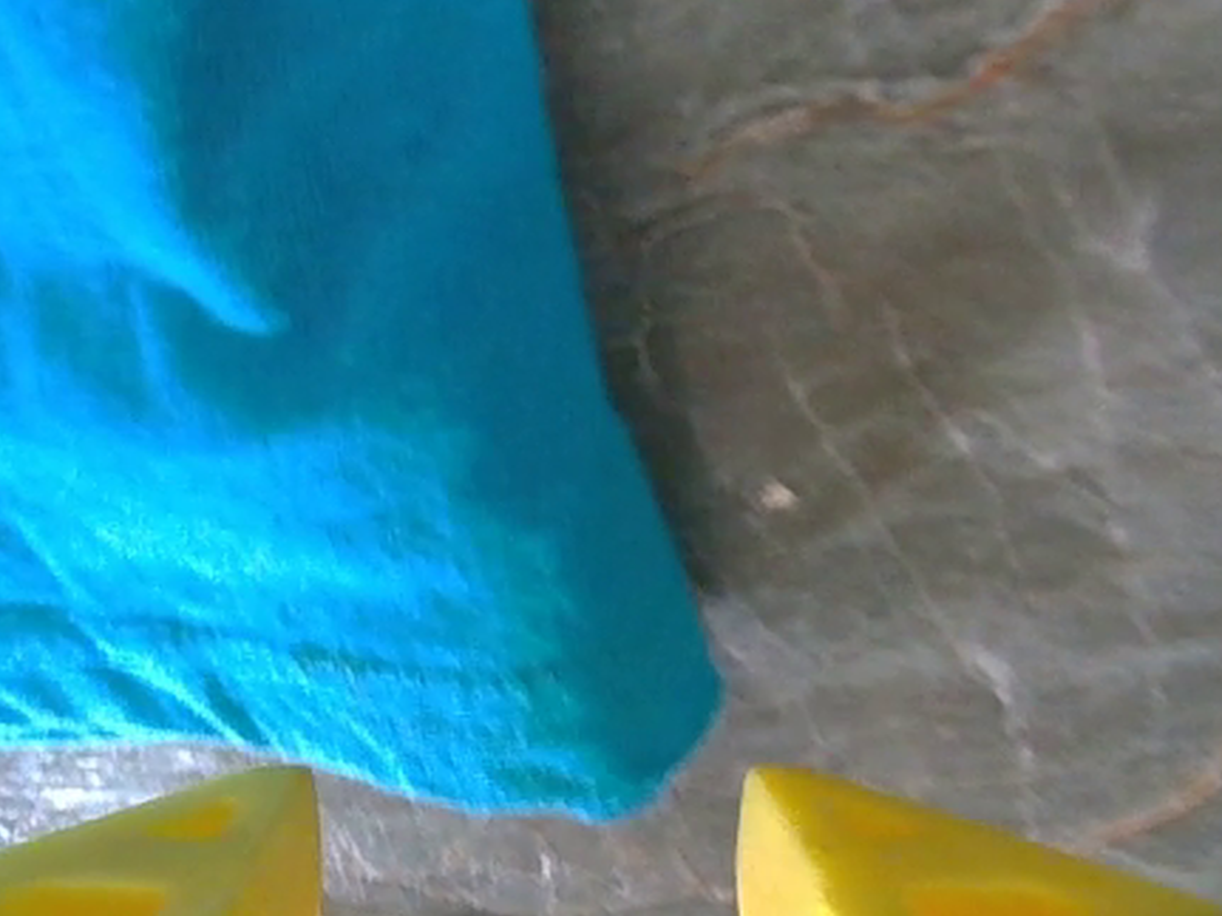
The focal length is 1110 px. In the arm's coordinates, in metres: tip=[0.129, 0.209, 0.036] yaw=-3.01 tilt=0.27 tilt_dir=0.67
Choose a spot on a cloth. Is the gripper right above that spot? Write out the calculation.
Cloth: pixel (103, 367)
Going straight down, the gripper lands at: (552, 743)
Offset right in the picture ~ -0.039 m
Offset up in the picture ~ 0.032 m
Picture right, in the arm's axes = (cos(yaw), sin(yaw)) = (cos(-3.01), sin(-3.01)) = (-0.991, -0.131)
Picture up, in the arm's axes = (-sin(yaw), cos(yaw)) = (0.131, -0.991)
Move = offset right * picture right + offset up * picture up = -0.039 * (-0.991, -0.131) + 0.032 * (0.131, -0.991) = (0.043, -0.027) m
New position = tip + move = (0.129, 0.209) + (0.043, -0.027) = (0.172, 0.182) m
Length of the move = sqrt(0.043**2 + (-0.027)**2) = 0.051 m
Lined up (within 0.02 m)? 0.051 >= 0.02, so no
